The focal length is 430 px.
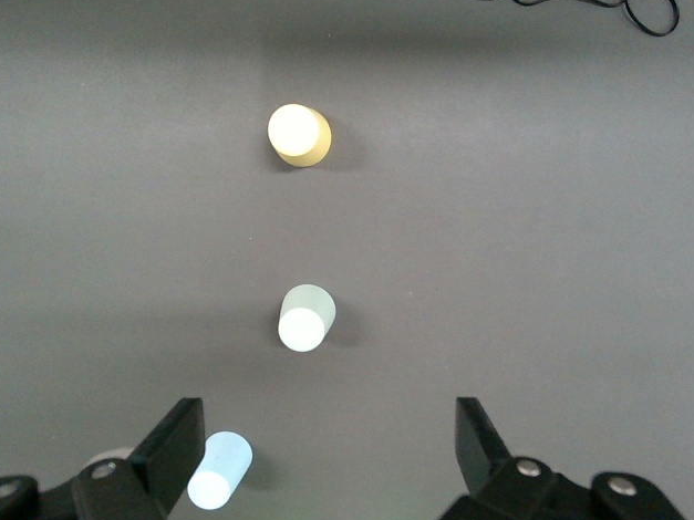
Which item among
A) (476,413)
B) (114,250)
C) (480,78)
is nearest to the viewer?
(476,413)

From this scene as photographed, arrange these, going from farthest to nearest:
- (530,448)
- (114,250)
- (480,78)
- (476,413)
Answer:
1. (530,448)
2. (114,250)
3. (480,78)
4. (476,413)

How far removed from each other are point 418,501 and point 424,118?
0.567 metres

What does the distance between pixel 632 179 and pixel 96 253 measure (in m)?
0.739

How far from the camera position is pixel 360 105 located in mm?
556

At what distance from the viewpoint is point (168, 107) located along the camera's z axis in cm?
56.1

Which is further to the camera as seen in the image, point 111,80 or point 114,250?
point 114,250

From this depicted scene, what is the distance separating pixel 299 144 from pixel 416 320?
291 mm

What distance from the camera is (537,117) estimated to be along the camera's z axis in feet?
1.820

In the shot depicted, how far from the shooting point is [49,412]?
25.21 inches

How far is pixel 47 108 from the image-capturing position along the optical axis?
564mm

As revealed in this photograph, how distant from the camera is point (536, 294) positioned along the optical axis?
1.953 feet

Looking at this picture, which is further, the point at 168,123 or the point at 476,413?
the point at 168,123

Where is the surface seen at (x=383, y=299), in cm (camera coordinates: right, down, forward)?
(5.1, 5.5, 60.1)

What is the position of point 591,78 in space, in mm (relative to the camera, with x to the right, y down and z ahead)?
(315, -234, 545)

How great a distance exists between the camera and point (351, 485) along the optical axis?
0.652 m

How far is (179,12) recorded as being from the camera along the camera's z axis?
21.30 inches

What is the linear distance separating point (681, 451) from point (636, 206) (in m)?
0.382

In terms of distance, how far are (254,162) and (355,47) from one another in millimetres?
197

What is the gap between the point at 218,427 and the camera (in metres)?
0.639

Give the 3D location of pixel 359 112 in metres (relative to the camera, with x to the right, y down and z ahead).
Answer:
(0.016, -0.192, 0.558)

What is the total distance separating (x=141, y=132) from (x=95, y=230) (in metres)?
0.151

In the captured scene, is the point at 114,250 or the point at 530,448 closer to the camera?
the point at 114,250
